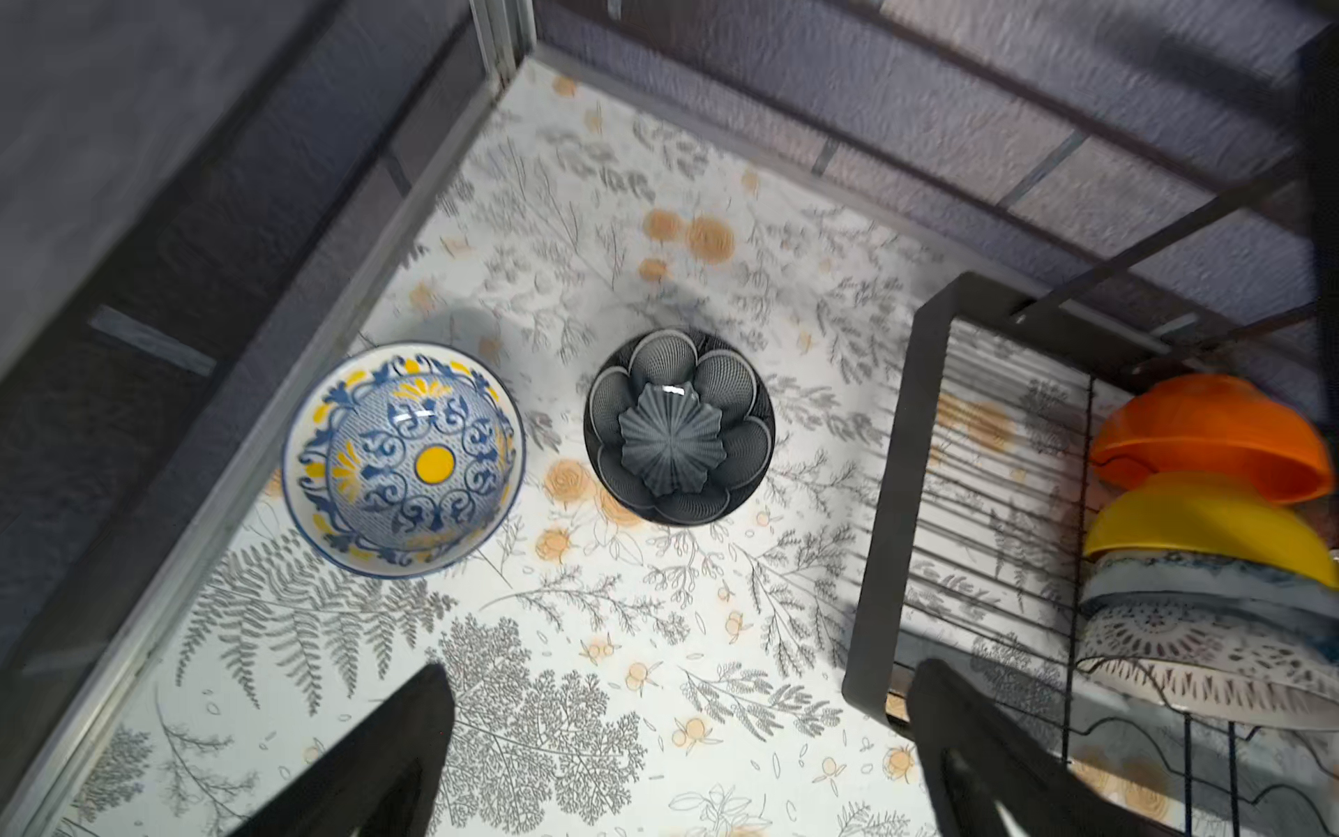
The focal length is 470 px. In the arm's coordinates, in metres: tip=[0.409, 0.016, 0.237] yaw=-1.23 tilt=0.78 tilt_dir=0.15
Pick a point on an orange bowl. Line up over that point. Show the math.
Orange bowl: pixel (1201, 423)
Spot straight below the gripper: (615, 603)
Offset right in the image ≈ 0.356 m
Offset up in the image ≈ 0.099 m
Image right, in the arm's axes = (cos(yaw), sin(yaw)) = (cos(-1.23), sin(-1.23)) = (0.334, -0.942)
Image up, in the arm's axes = (-sin(yaw), cos(yaw)) = (0.942, 0.334)
Move = offset right × image right + offset up × image up = 0.356 × (0.334, -0.942) + 0.099 × (0.942, 0.334) = (0.212, -0.302) m
Target = tip + move = (0.409, 0.016) + (0.212, -0.302) = (0.621, -0.286) m
Distance to move = √(0.212² + (-0.302)²) = 0.369 m
Lined up already (within 0.02 m)? 0.369 ≥ 0.02, so no
